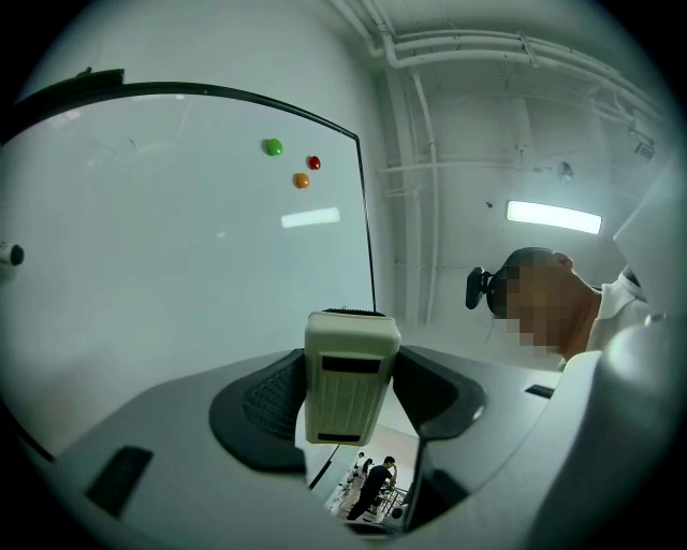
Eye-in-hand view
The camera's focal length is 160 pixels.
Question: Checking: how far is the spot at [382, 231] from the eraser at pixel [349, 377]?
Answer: About 196.5cm.

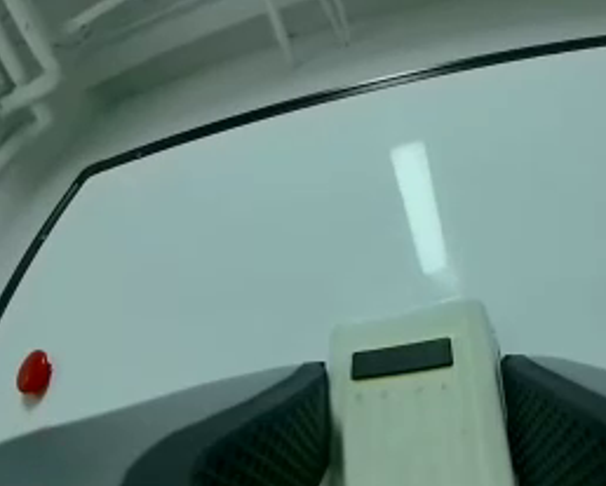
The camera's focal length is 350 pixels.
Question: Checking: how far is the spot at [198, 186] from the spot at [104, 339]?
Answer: About 12.6cm.

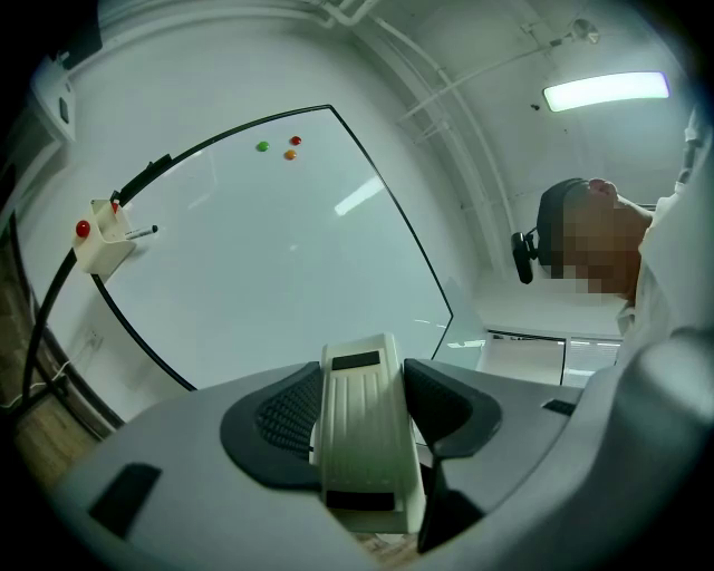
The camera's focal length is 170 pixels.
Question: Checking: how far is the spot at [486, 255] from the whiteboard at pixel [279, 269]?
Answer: About 273.4cm.

